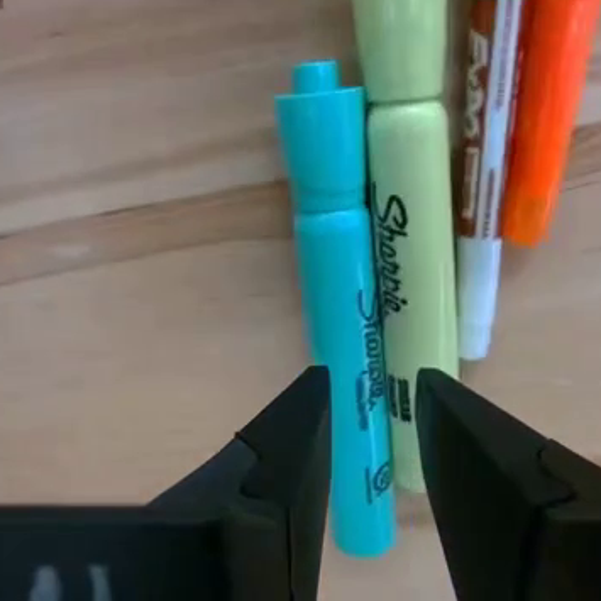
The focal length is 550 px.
forward fingertip travel left to the white cap at (x=476, y=251): 3.1 centimeters
the white cap at (x=476, y=251) left or right of hand: right
Vertical direction from the tool axis to the white cap at (x=476, y=251) in wrist view: up
